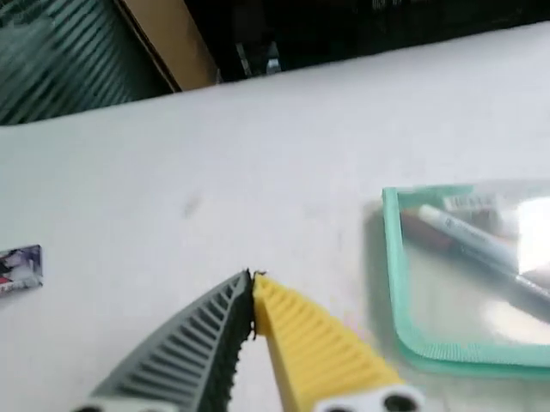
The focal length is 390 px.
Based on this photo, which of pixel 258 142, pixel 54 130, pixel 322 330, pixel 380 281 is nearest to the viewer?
pixel 322 330

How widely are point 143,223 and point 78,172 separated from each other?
5.11 inches

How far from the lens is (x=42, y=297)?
30.7cm

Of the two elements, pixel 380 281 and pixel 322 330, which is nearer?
pixel 322 330

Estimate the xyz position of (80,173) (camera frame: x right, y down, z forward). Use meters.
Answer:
(-0.206, -0.035, 0.412)

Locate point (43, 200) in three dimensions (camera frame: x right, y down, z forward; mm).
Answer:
(-235, -7, 394)

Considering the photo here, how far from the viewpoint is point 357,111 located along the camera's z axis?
0.39 m

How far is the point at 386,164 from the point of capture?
0.33 metres

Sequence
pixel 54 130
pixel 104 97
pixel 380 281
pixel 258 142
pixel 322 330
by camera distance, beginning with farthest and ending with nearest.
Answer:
1. pixel 104 97
2. pixel 54 130
3. pixel 258 142
4. pixel 380 281
5. pixel 322 330

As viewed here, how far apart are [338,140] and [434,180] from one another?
0.10 metres

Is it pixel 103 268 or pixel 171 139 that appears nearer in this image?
pixel 103 268

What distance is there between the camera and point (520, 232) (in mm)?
253

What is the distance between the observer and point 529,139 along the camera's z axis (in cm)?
31.2

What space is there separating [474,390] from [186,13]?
136.8cm

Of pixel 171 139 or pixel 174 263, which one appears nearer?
pixel 174 263

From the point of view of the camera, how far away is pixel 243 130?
0.40m

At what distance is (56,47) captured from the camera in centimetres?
77.0

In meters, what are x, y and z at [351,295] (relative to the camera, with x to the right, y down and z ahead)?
(0.049, 0.057, 0.251)

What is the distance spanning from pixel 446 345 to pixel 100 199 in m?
0.32

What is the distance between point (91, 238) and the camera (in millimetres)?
341

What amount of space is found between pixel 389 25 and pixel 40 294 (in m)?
0.54

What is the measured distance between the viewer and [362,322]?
23.7 centimetres

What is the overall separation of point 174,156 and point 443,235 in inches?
10.48
